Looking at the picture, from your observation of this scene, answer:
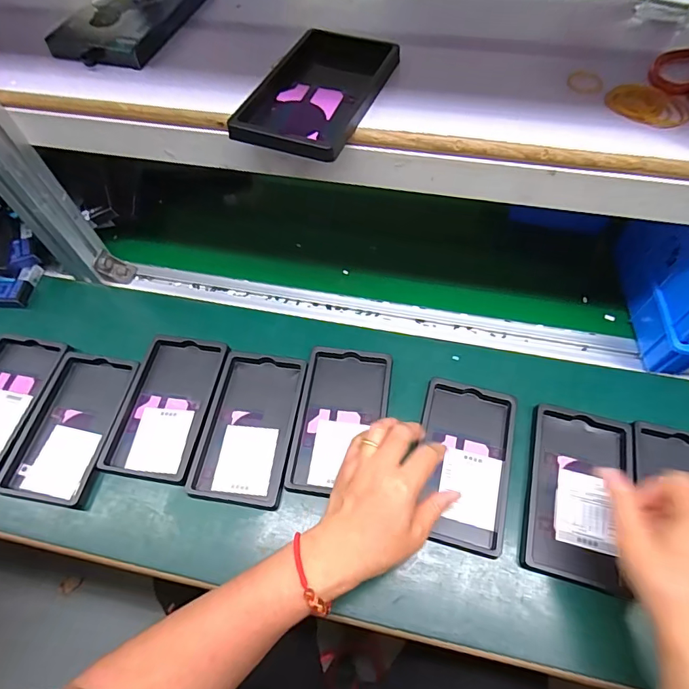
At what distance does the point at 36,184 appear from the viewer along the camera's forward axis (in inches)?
18.03

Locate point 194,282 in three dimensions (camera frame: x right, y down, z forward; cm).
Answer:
(-19.8, -8.2, 58.3)

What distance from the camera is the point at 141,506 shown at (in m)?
0.438

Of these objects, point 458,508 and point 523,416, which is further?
point 523,416

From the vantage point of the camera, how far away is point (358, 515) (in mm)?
343

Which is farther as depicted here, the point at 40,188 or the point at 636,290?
the point at 636,290

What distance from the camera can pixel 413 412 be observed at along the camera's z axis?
46.9 centimetres

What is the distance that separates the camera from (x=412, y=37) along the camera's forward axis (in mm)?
433

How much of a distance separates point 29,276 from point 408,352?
1.618 feet

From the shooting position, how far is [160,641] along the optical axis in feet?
1.066

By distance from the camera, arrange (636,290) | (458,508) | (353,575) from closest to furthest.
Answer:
1. (353,575)
2. (458,508)
3. (636,290)

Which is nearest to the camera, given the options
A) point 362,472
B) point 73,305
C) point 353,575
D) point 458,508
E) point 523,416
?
point 353,575

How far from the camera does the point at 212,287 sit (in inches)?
22.85

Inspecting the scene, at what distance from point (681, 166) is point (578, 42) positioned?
0.165m

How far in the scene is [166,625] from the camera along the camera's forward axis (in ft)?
1.101

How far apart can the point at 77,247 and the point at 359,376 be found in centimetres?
37.4

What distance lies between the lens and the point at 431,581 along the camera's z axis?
39.6cm

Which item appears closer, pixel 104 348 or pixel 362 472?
pixel 362 472

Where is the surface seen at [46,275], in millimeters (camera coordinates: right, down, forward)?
(-395, -91, 584)

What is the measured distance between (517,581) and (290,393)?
28.0cm

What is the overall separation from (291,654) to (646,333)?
1.947 ft

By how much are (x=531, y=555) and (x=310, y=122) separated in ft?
1.385

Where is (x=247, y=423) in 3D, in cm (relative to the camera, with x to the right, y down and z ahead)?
(-10.4, 8.5, 47.3)
